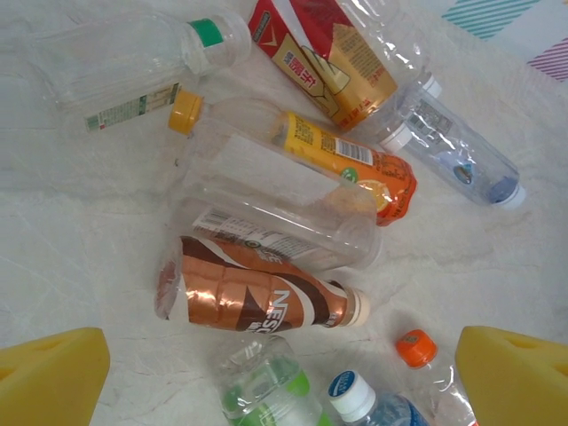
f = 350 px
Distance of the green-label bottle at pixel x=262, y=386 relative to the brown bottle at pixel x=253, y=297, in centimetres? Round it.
I get 5 cm.
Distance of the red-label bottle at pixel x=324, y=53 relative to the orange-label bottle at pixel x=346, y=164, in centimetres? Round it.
I get 10 cm.
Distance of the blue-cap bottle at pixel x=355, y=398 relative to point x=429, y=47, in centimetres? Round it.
I get 42 cm.
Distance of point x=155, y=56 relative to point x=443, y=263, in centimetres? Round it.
I get 33 cm.
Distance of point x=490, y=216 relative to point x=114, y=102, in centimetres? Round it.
I get 41 cm.
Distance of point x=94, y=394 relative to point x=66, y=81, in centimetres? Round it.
I get 19 cm.
